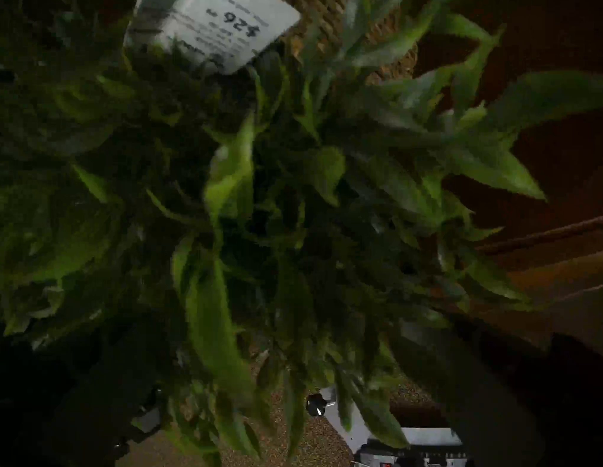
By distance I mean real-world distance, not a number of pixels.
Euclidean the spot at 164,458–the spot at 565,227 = 169.5cm.
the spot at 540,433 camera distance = 4.5cm.
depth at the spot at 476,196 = 14.9cm.
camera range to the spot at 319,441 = 86.6cm.
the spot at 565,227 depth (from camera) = 12.1cm.
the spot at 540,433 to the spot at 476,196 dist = 12.9cm.
